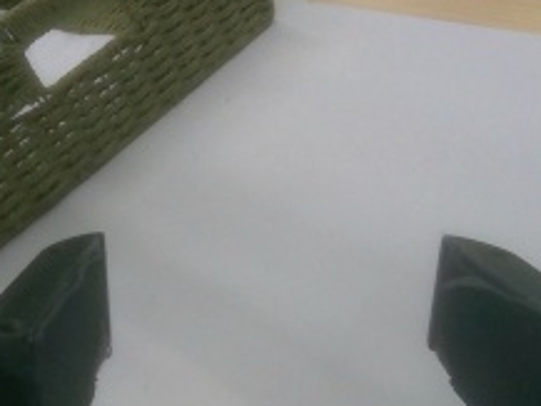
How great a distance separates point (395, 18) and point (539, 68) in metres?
0.13

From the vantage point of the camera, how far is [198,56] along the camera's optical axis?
1.398 feet

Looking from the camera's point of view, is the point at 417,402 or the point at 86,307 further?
the point at 417,402

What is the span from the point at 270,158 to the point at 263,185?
2.6 centimetres

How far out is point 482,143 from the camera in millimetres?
340

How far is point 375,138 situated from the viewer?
358 millimetres

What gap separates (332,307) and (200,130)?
0.18 m

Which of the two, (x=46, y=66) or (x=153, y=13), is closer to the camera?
(x=153, y=13)

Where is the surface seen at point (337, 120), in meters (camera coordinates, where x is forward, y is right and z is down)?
(0.377, 0.045, -0.055)

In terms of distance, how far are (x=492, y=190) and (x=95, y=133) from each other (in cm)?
25.2

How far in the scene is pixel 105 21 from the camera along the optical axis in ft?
1.80

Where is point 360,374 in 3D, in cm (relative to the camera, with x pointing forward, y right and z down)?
(24.3, 4.0, 7.7)

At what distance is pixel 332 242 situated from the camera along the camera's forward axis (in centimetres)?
30.0

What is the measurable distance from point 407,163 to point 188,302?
157 millimetres

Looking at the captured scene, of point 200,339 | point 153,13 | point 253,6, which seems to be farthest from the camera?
point 253,6

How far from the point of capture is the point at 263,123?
0.39m

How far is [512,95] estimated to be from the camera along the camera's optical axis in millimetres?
369

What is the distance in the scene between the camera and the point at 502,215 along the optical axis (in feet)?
0.98

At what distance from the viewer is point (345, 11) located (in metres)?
0.49

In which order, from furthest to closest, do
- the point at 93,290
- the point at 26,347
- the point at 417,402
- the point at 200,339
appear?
1. the point at 200,339
2. the point at 417,402
3. the point at 93,290
4. the point at 26,347

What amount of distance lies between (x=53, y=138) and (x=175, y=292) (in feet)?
0.45

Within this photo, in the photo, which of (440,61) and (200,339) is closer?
(200,339)

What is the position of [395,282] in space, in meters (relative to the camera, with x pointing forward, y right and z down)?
(0.276, 0.062, 0.040)
